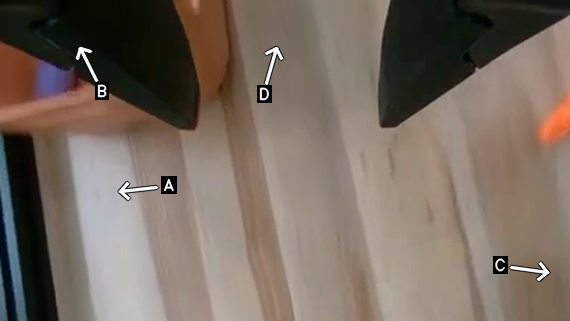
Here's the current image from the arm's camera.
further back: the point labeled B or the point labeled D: the point labeled D
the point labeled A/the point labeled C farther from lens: the point labeled A
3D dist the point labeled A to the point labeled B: 20.8 centimetres
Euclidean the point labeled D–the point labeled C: 17.2 centimetres
